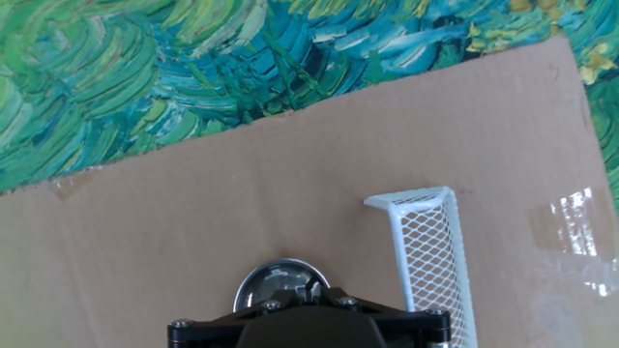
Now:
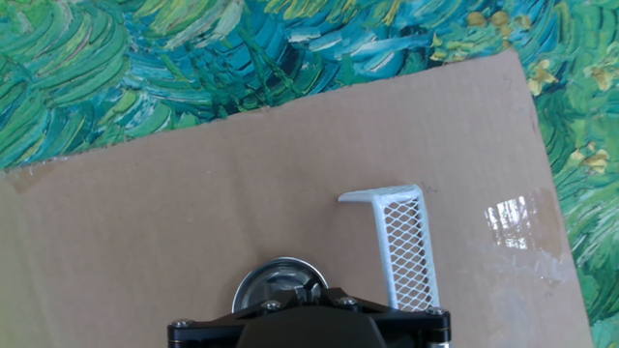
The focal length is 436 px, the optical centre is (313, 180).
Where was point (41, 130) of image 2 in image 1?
[79, 141]
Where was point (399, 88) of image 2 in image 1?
[431, 84]
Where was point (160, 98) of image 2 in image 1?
[187, 106]
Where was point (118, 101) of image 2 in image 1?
[148, 111]
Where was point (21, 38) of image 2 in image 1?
[61, 55]
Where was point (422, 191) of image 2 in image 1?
[454, 193]
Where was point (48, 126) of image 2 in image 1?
[86, 137]
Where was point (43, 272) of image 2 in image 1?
[85, 272]
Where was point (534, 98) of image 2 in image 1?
[587, 87]
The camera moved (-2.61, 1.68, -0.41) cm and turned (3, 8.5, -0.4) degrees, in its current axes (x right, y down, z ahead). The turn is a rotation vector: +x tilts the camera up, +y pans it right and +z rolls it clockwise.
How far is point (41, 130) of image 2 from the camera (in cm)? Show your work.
Same point in image 1: (79, 141)
Lens distortion: small
With the camera's turn undone = (79, 141) rotated by (-3, -8.5, 0.4) degrees = (-11, 159)
Shift in x = -11 - 41 = -52 px
Pixels from centre = -11 - 313 = -324 px
Depth = (focal length * move right - pixels from centre * move ahead) / shift = (436 * (-2.61) - (-324) * (-0.41)) / (-52) = (-1137.96 - 132.84) / (-52) = -1270.8 / (-52) = 24.4 cm
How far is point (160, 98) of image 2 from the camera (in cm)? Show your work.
Same point in image 1: (187, 106)
Lens distortion: small
With the camera's turn undone = (187, 106) rotated by (-3, -8.5, 0.4) degrees = (115, 125)
Shift in x = 115 - 160 = -45 px
Pixels from centre = 115 - 313 = -198 px
Depth = (focal length * move right - pixels from centre * move ahead) / shift = (436 * (-2.61) - (-198) * (-0.41)) / (-45) = (-1137.96 - 81.18) / (-45) = -1219.14 / (-45) = 27.1 cm
